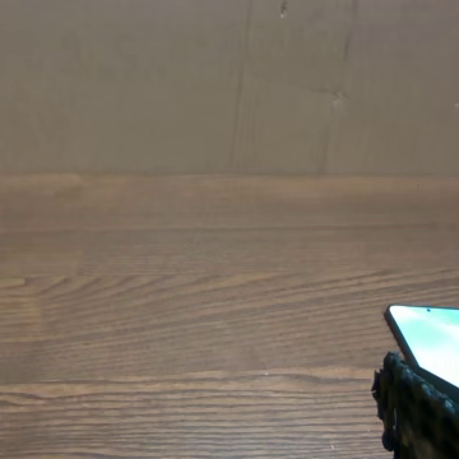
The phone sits 32 cm from the gripper's fingertips.
